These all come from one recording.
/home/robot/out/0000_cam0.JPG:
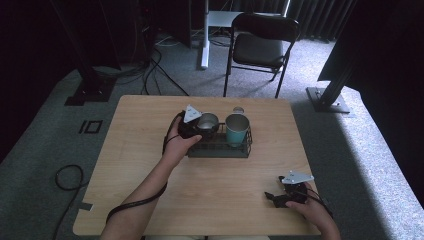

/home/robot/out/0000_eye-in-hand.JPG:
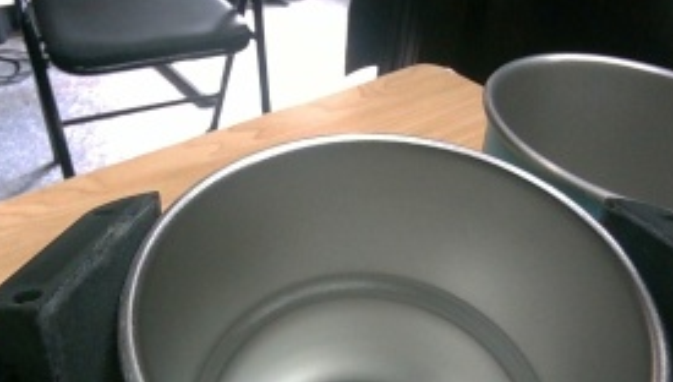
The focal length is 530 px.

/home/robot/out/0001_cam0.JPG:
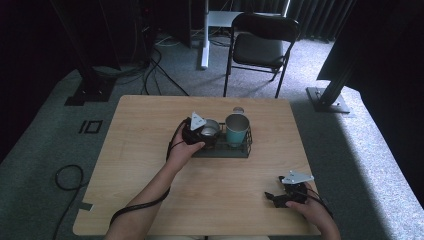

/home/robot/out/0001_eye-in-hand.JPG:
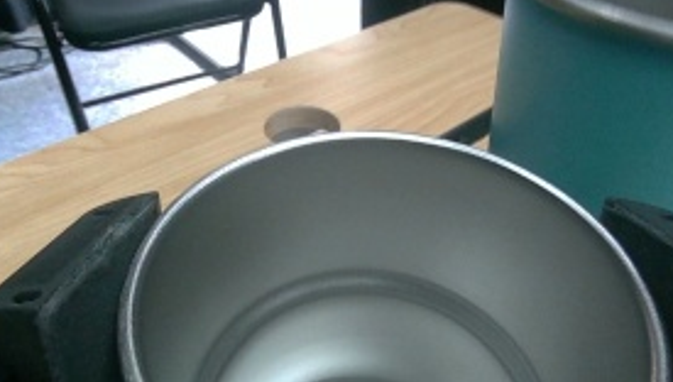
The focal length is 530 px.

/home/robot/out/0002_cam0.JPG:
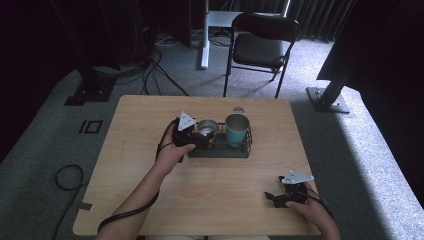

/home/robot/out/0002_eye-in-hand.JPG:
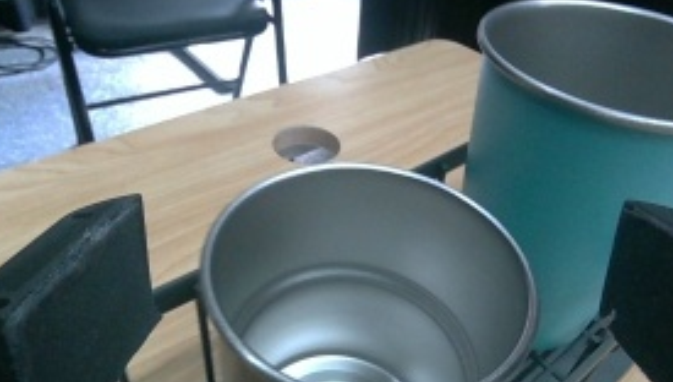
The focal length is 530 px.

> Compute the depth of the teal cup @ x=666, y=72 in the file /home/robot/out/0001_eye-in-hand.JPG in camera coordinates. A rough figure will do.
About 10 centimeters
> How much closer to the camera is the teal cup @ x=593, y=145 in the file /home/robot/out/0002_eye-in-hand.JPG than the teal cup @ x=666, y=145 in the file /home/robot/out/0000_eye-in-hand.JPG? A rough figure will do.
3 centimeters
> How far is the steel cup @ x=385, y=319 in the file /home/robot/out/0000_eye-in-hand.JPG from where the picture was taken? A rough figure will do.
About 11 centimeters
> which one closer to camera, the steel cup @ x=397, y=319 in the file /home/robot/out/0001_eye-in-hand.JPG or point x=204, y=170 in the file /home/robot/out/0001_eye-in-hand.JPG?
The steel cup @ x=397, y=319 in the file /home/robot/out/0001_eye-in-hand.JPG
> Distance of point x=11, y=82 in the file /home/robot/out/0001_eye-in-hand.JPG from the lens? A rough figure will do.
About 162 centimeters
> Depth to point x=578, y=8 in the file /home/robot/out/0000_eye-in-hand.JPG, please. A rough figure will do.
About 126 centimeters
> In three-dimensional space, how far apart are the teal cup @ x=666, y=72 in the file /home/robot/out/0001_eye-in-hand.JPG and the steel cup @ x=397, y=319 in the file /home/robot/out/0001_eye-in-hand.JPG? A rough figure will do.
About 7 centimeters
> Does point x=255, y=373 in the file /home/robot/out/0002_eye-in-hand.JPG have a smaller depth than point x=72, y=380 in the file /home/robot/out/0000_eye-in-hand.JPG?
No
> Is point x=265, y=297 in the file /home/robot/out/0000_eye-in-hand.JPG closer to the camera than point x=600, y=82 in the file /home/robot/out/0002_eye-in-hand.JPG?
Yes
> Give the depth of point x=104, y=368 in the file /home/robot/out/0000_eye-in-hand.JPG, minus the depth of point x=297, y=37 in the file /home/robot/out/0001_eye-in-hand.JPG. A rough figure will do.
-179 centimeters
